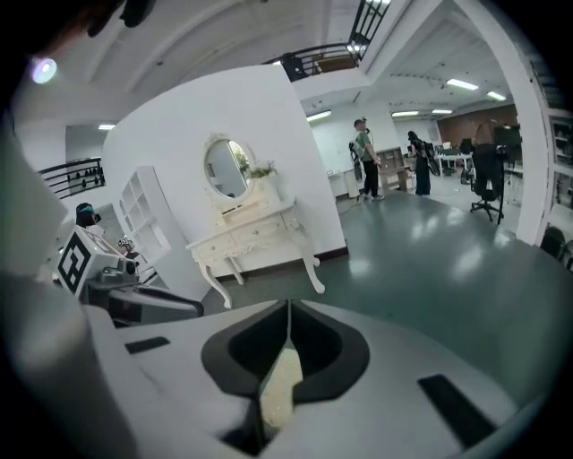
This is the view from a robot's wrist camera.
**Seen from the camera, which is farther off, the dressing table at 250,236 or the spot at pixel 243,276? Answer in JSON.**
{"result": "spot at pixel 243,276"}

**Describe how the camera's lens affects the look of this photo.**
The wide, fisheye-like lens bends straight lines and leaves the corners dark.

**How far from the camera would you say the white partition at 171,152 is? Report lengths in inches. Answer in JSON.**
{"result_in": 40.7}

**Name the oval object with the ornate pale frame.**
It is a mirror.

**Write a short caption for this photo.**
A gripper's view of a white vanity against a wall in an open indoor workspace, with people standing in the background.

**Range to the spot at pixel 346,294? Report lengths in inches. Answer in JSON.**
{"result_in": 36.4}

